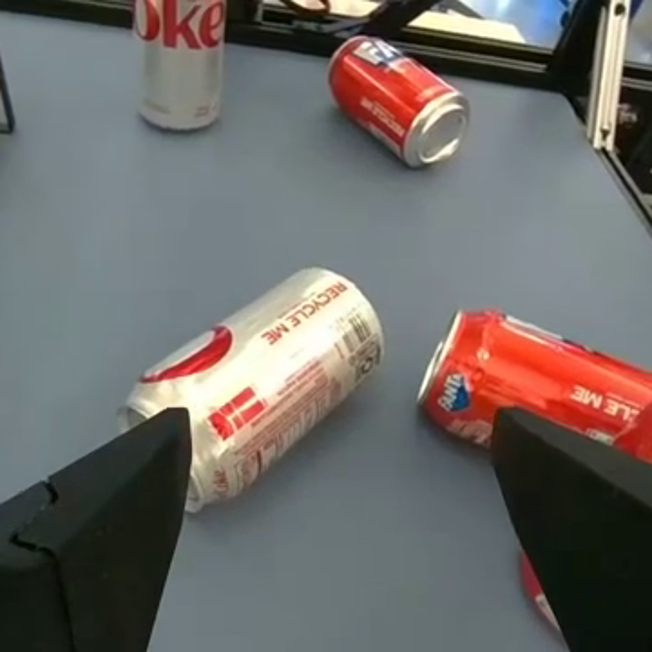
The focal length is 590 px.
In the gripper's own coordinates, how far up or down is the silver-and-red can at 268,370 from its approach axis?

down 4.2 centimeters

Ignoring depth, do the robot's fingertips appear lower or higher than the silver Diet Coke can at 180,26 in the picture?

lower

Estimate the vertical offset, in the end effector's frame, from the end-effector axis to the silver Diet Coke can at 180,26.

up 11.6 centimeters

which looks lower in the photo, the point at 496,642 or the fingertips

the point at 496,642

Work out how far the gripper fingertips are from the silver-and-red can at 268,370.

13.3 centimeters

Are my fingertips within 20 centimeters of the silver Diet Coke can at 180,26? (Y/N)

N

